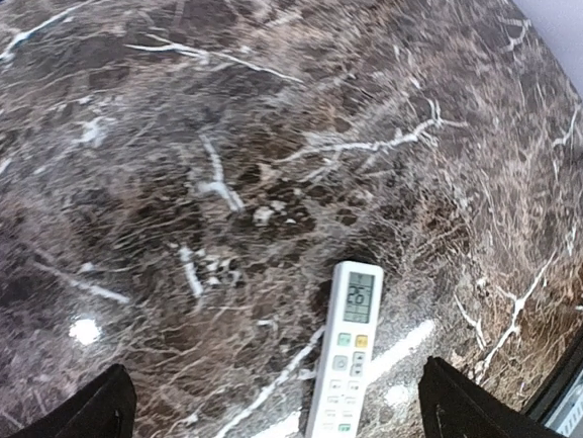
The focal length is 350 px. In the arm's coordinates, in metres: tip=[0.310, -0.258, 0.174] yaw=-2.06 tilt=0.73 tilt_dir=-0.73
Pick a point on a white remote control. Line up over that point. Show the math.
White remote control: pixel (341, 386)
Going straight down, the gripper lands at: (231, 335)
Offset right in the picture ≈ 0.078 m
Offset up in the picture ≈ -0.041 m
Picture right, in the arm's axes = (cos(yaw), sin(yaw)) = (cos(-2.06), sin(-2.06)) = (-0.470, -0.883)
Picture up, in the arm's axes = (-sin(yaw), cos(yaw)) = (0.883, -0.470)
Move = offset right · picture right + offset up · picture up = 0.078 · (-0.470, -0.883) + (-0.041) · (0.883, -0.470) = (-0.073, -0.050) m
Goal = tip + move = (0.310, -0.258) + (-0.073, -0.050) = (0.237, -0.308) m
Distance to move = √((-0.073)² + (-0.050)²) = 0.088 m
Lined up to begin with (within 0.02 m)? 0.088 ≥ 0.02, so no
